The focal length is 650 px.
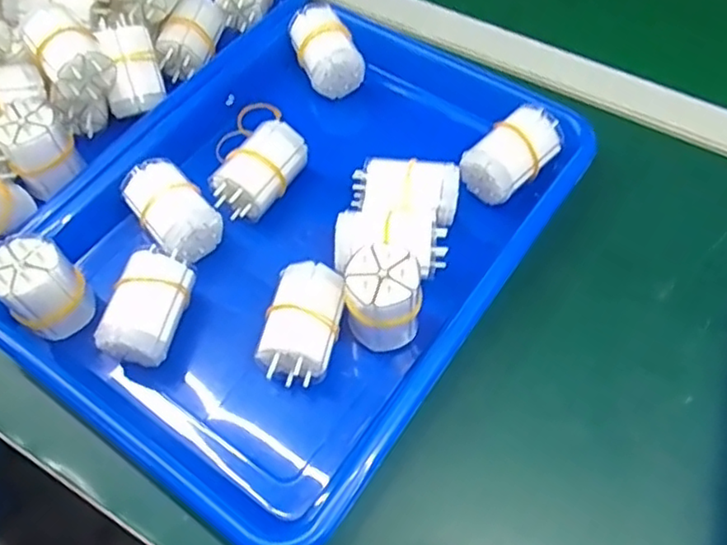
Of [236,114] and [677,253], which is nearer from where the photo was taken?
[677,253]

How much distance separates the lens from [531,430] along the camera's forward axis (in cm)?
35.0

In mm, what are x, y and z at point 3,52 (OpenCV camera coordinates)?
(-227, -139, 408)

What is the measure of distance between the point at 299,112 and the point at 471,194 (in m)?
0.151

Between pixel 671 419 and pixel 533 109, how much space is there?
0.205 metres

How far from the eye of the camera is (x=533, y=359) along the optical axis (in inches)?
14.50

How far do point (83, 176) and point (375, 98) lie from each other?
0.728 feet

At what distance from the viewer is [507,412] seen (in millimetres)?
354

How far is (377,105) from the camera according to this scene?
504mm

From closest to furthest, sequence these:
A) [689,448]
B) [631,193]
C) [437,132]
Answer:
[689,448]
[631,193]
[437,132]

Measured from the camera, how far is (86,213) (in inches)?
16.11

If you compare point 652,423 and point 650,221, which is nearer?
point 652,423

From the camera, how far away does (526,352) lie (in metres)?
0.370

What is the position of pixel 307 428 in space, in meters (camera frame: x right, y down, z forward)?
(-0.031, 0.086, 0.354)

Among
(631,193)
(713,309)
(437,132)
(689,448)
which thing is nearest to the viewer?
(689,448)

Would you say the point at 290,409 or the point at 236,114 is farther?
the point at 236,114

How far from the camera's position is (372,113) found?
0.504m

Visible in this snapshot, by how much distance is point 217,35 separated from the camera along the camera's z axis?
1.591 ft

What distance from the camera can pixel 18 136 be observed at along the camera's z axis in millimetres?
387

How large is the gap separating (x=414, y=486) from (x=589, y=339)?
0.133 meters

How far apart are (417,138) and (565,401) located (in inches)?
9.69

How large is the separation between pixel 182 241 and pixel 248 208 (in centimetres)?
4.7

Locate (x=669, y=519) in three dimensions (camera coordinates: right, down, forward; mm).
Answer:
(154, 124, 325)
